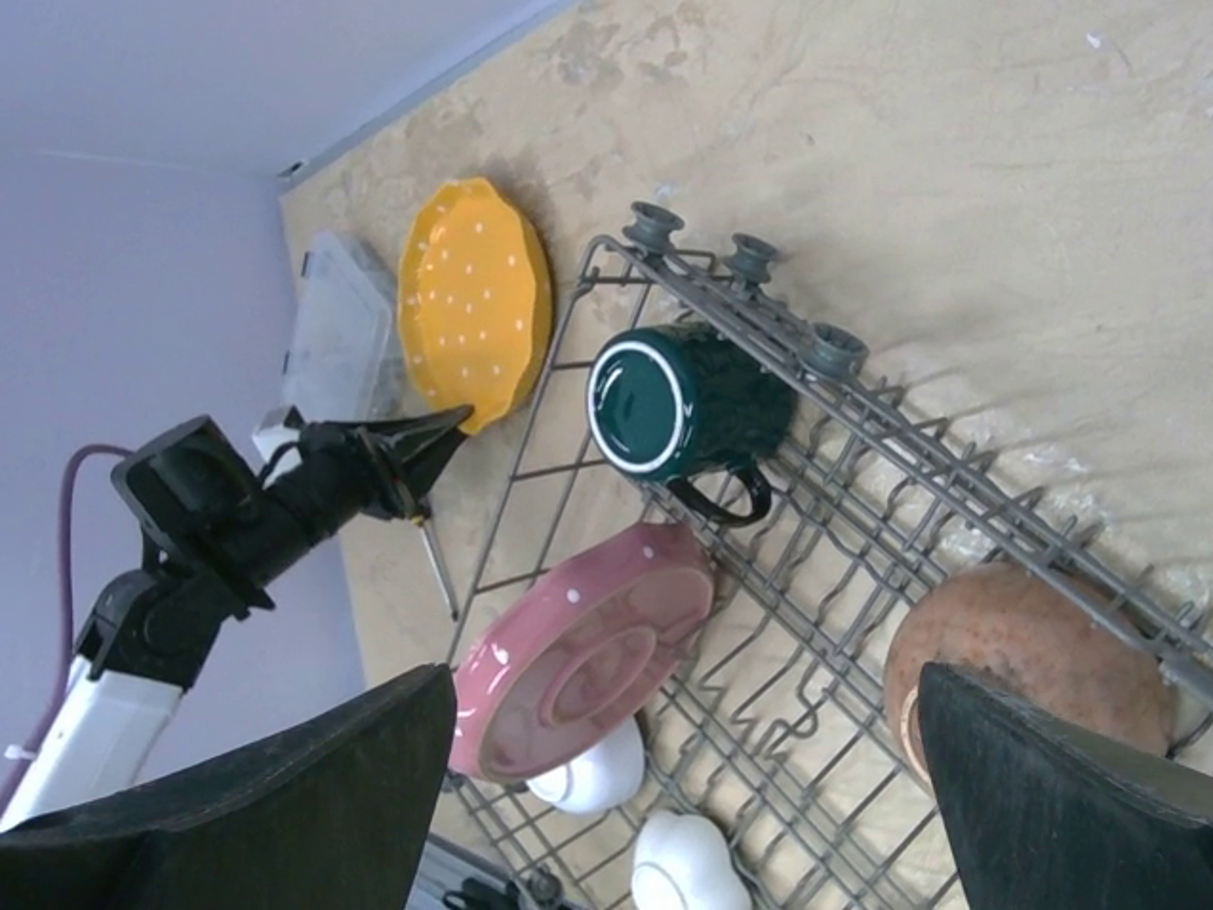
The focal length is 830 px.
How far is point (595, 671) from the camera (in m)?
0.473
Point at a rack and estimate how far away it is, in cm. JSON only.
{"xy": [775, 760], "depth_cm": 54.0}
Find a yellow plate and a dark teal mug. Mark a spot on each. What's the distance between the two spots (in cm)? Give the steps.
Yellow plate: at (473, 271), depth: about 65.8 cm
Dark teal mug: at (692, 410), depth: about 41.4 cm
Gap across the image: about 21.6 cm
Depth gap = 65.8 - 41.4 = 24.4 cm
Straight-line distance = sqrt(gap across the image^2 + depth gap^2) = sqrt(21.6^2 + 24.4^2) = 32.6 cm
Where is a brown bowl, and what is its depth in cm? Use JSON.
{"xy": [994, 623], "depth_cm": 36.2}
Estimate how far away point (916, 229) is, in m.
0.419
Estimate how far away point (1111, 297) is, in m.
0.365
